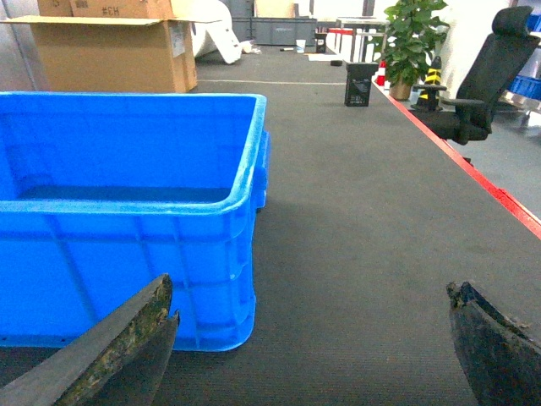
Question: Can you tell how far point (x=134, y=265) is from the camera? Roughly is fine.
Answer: 27 centimetres

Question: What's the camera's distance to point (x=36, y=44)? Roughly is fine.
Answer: 114 centimetres

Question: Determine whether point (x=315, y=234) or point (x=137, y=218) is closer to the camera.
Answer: Point (x=137, y=218)

